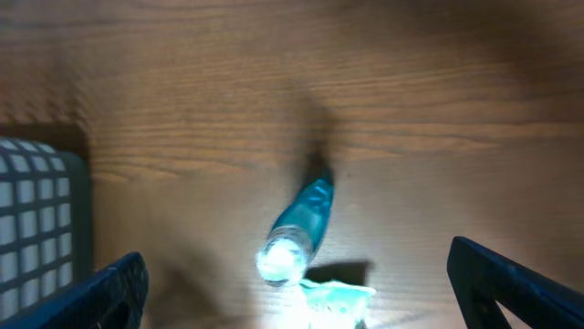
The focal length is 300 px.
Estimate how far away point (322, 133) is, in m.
0.345
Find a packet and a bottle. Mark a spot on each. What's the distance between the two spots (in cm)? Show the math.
Packet: at (338, 301), depth ≈ 32.4 cm
Bottle: at (286, 252), depth ≈ 18.7 cm
Difference in the image plane ≈ 11.0 cm
Depth difference = 32.4 - 18.7 = 13.7 cm
Straight-line distance = √(difference in the image plane² + depth difference²) = √(11.0² + 13.7²) = 17.6 cm
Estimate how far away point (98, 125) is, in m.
0.402
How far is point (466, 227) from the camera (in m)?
0.321
